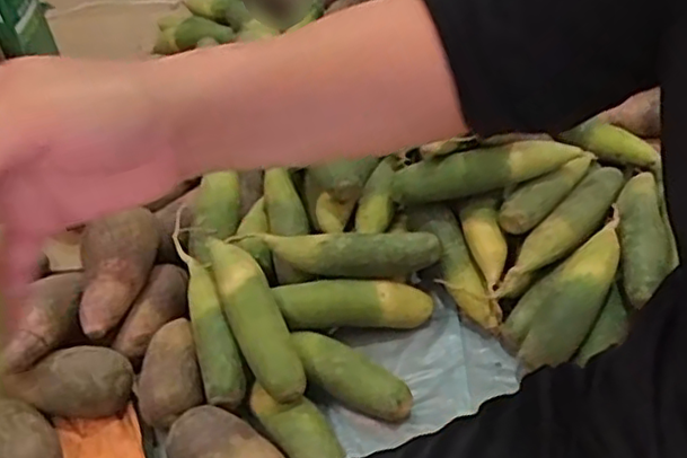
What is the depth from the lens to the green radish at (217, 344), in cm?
83.8
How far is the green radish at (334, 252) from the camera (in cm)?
88.4
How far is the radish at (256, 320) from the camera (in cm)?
81.0
